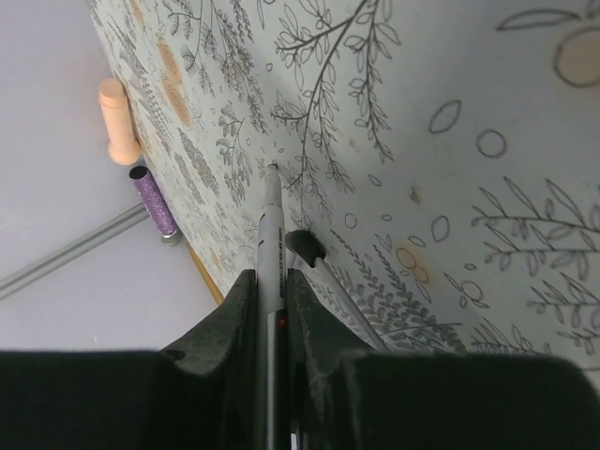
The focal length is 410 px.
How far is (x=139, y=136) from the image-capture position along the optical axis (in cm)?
58.8

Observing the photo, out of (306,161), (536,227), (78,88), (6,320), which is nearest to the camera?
(536,227)

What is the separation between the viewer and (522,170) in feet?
0.252

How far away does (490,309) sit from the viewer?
0.107 m

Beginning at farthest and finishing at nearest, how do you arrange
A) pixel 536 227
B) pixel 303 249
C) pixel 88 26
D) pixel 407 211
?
pixel 88 26
pixel 303 249
pixel 407 211
pixel 536 227

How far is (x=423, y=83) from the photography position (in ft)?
0.279

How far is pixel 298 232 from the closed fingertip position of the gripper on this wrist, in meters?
0.047

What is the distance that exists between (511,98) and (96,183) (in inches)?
29.56

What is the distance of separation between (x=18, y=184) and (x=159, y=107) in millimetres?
380

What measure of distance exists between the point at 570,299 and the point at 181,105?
0.807ft

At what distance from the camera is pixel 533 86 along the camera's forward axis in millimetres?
67

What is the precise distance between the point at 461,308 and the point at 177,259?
2.863 feet

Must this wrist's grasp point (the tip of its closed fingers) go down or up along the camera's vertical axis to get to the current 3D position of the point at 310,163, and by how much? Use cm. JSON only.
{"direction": "up", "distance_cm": 4.3}

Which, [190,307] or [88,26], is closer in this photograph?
[88,26]

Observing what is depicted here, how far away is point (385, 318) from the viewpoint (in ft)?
0.551

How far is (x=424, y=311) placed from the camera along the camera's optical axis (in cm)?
13.7

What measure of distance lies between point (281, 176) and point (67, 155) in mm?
532

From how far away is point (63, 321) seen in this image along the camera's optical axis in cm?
83.2

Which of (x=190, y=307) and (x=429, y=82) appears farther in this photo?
(x=190, y=307)

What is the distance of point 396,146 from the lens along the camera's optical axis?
104 millimetres

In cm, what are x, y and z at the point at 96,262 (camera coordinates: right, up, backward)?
(-45.9, -8.5, -87.9)

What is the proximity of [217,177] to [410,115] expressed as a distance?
0.216 meters

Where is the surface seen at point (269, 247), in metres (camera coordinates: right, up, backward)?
(-0.011, -0.008, -0.142)

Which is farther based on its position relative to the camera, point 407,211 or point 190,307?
point 190,307

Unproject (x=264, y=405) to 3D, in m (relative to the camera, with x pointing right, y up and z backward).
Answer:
(-0.008, -0.042, -0.092)

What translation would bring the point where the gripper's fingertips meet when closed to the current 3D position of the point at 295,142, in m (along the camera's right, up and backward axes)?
(0.008, 0.050, -0.003)

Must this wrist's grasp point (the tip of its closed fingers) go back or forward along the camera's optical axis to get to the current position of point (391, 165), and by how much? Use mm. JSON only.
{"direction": "back", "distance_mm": 39}
